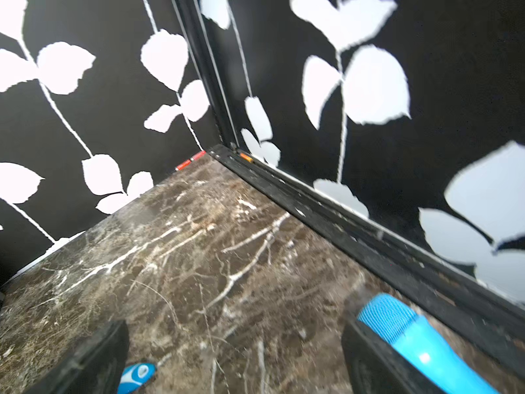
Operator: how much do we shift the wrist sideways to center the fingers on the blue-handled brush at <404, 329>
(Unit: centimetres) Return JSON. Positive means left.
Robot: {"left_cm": -12.9}
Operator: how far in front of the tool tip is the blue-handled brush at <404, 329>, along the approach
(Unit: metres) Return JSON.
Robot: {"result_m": 0.047}
